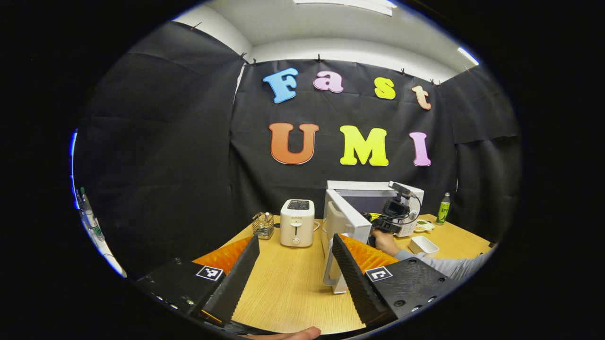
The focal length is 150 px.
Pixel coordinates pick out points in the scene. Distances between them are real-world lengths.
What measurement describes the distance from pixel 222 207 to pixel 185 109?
65.7 cm

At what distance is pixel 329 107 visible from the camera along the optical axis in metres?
0.893

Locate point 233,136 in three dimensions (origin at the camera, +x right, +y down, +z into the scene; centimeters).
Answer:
(-41.8, -25.7, 85.9)

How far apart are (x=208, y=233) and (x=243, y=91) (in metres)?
1.057

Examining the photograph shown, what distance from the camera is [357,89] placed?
87.0 centimetres

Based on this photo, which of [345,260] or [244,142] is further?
[244,142]

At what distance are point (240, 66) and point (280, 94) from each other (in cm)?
46.6

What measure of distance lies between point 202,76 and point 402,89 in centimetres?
143.4

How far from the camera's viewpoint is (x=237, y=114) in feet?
2.819

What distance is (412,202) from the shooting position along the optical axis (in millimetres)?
452

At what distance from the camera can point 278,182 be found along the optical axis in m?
0.885

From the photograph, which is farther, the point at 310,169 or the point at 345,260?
the point at 310,169

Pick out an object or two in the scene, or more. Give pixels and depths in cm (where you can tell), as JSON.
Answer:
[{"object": "white tray", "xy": [422, 244]}, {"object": "small wire basket", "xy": [263, 225]}, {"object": "white microwave", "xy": [415, 207], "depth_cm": 45.2}, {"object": "white toaster", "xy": [296, 229], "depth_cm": 46.9}, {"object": "green bottle", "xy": [443, 207]}]

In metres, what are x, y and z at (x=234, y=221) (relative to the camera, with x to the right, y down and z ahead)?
(-0.415, 0.350, 0.852)

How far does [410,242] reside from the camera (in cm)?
39.7

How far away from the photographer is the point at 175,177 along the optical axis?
21.04 inches

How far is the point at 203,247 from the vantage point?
0.623 metres

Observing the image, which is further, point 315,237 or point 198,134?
point 198,134
